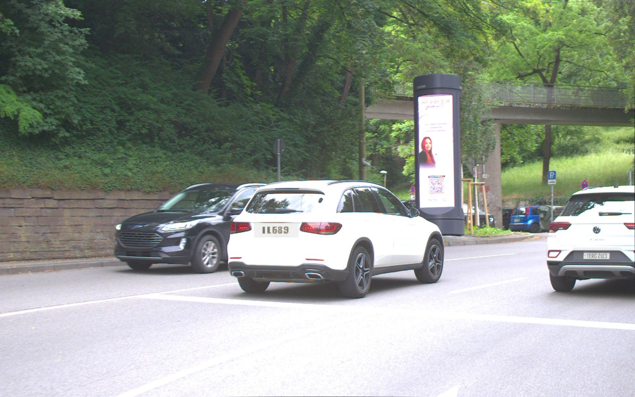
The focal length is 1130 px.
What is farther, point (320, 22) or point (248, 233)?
point (320, 22)

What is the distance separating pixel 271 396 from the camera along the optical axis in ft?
27.3

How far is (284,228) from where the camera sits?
15032 millimetres

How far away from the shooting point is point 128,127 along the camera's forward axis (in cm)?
2866

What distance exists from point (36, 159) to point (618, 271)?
14435 millimetres

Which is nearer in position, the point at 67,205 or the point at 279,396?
the point at 279,396

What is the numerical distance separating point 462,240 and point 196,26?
12137 millimetres

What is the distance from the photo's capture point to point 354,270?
15421 mm

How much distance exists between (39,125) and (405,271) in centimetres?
1058

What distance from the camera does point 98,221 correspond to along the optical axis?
2585 cm

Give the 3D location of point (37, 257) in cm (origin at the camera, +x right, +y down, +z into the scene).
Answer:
(-594, 134, 2427)

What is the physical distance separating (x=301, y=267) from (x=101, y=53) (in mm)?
16543

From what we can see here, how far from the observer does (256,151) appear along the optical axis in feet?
102

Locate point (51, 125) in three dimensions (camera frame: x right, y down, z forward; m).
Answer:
(-5.92, -1.53, 25.38)

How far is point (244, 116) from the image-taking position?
31929 mm

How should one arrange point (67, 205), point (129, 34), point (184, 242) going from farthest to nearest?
point (129, 34), point (67, 205), point (184, 242)

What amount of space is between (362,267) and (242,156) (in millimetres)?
15869

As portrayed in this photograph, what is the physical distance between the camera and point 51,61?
25.1m

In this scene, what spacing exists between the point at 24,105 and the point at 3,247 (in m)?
3.11

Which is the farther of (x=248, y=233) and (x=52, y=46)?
(x=52, y=46)

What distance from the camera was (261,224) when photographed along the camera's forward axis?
15128mm

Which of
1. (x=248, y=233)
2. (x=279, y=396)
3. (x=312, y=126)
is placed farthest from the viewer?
(x=312, y=126)

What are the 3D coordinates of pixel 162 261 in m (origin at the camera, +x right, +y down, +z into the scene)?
(-2.77, 1.20, 20.50)
